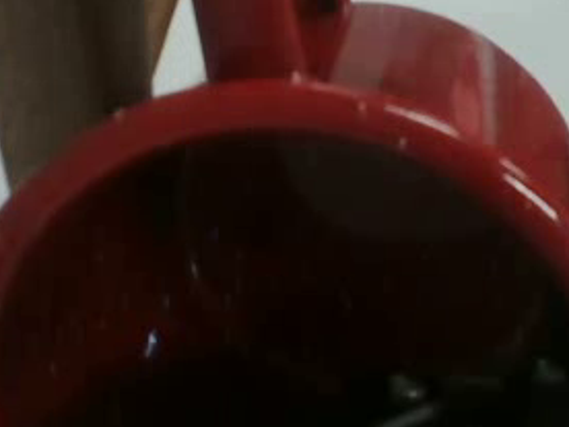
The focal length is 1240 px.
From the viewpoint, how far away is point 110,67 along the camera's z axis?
21.0 cm

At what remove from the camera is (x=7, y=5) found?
0.666 ft

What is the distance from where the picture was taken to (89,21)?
0.658 ft

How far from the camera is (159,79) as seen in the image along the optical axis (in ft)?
1.815
